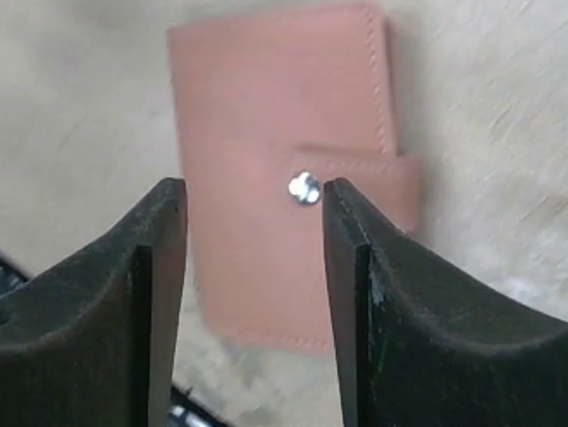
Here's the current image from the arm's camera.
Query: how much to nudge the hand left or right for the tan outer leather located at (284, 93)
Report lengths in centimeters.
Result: 0.9 centimeters right
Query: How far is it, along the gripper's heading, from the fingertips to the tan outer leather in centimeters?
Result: about 5.0 centimeters
